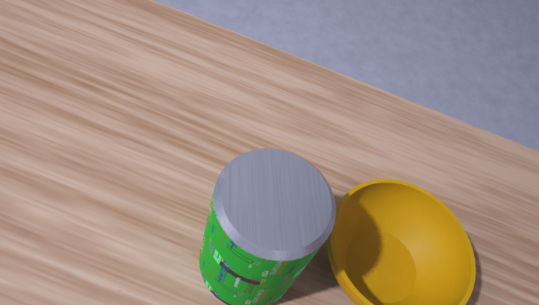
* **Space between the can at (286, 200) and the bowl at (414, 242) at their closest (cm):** 1.6
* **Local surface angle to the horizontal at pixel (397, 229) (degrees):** 43
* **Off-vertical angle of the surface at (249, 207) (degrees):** 90
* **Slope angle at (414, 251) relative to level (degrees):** 42
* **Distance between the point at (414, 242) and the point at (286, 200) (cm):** 17.0
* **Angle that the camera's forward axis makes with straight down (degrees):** 35
